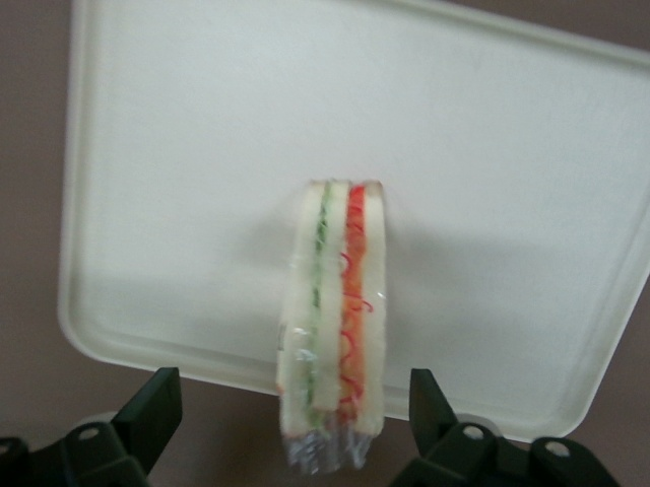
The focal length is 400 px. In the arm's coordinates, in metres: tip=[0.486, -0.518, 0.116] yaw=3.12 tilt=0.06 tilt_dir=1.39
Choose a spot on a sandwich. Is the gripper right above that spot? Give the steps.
Sandwich: at (335, 304)
Where the gripper would land: (306, 322)
Offset right in the picture ≈ 0.016 m
Offset up in the picture ≈ 0.007 m
Picture right, in the arm's axes = (cos(yaw), sin(yaw)) = (cos(3.12), sin(3.12)) = (-1.000, 0.022)
Picture up, in the arm's axes = (-sin(yaw), cos(yaw)) = (-0.022, -1.000)
Move = offset right × picture right + offset up × picture up = 0.016 × (-1.000, 0.022) + 0.007 × (-0.022, -1.000) = (-0.016, -0.007) m
Goal = tip + move = (0.486, -0.518) + (-0.016, -0.007) = (0.470, -0.525) m
Distance to move = √((-0.016)² + (-0.007)²) = 0.017 m
Lined up (within 0.02 m)? 0.017 < 0.02, so yes
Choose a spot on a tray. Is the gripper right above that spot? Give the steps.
Tray: at (182, 151)
Where the gripper would land: (306, 322)
Offset right in the picture ≈ -0.080 m
Offset up in the picture ≈ 0.092 m
Picture right, in the arm's axes = (cos(yaw), sin(yaw)) = (cos(3.12), sin(3.12)) = (-1.000, 0.022)
Picture up, in the arm's axes = (-sin(yaw), cos(yaw)) = (-0.022, -1.000)
Move = offset right × picture right + offset up × picture up = -0.080 × (-1.000, 0.022) + 0.092 × (-0.022, -1.000) = (0.078, -0.094) m
Goal = tip + move = (0.486, -0.518) + (0.078, -0.094) = (0.564, -0.612) m
Distance to move = √(0.078² + (-0.094)²) = 0.122 m
Lined up (within 0.02 m)? 0.122 ≥ 0.02, so no
